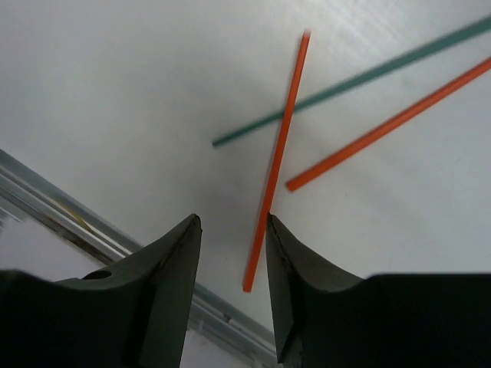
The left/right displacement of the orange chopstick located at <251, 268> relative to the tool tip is 0.4 inches to the right.
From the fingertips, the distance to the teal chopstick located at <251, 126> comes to 2.8 inches.
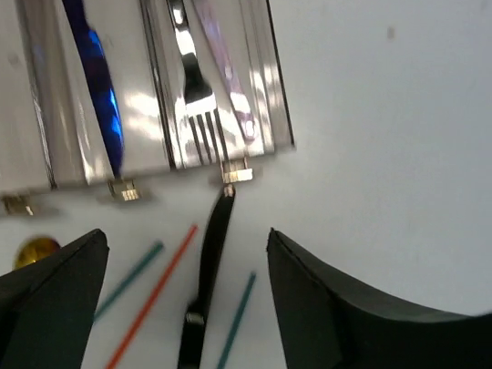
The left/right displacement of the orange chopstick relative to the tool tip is 2.3 inches to the left.
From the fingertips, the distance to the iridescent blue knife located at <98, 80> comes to 7.4 inches.
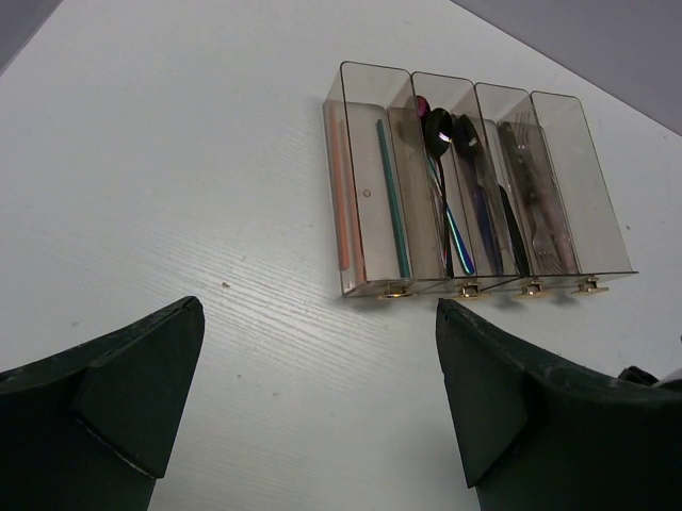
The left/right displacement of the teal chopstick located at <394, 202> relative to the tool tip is 2.7 inches to the right.
